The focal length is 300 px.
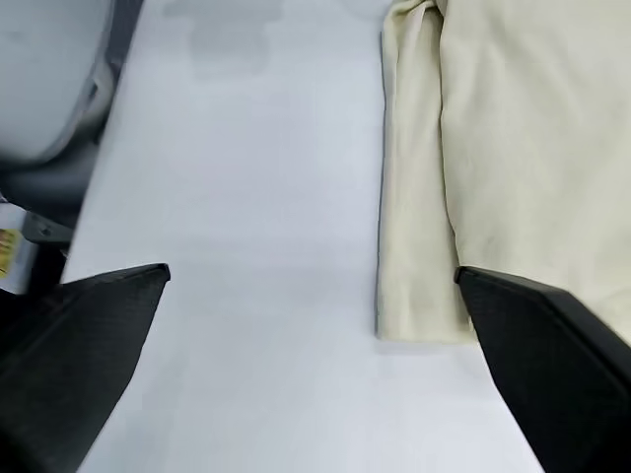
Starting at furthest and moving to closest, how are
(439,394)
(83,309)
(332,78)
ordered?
(332,78) → (439,394) → (83,309)

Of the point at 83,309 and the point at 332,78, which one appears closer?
the point at 83,309

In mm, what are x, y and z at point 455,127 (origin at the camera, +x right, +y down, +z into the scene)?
(89, -79, 189)

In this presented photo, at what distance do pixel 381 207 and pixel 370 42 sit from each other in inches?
5.01

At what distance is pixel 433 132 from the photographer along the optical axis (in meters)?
0.195

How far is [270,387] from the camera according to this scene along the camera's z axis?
167mm

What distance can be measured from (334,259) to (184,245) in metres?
0.095

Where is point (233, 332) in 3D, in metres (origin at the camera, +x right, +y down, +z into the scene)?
(-0.048, 0.047, 0.175)

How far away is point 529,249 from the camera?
0.538ft

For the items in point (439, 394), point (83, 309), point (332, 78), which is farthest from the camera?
point (332, 78)

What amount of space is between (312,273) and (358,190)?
62 millimetres

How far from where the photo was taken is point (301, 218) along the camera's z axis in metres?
0.191

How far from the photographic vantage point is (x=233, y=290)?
181 millimetres

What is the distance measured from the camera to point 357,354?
6.66 inches

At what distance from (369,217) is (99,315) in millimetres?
150

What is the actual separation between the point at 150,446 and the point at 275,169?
0.580 feet

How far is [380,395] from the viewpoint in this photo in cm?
16.3

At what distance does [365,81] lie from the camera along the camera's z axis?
0.697 feet

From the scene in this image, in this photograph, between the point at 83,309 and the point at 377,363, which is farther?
the point at 377,363

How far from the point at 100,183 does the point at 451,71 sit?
0.246m

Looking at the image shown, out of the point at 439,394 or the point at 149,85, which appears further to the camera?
the point at 149,85

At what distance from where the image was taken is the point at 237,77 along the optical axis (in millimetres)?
218

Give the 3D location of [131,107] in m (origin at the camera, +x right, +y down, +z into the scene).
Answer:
(-0.130, -0.103, 0.213)
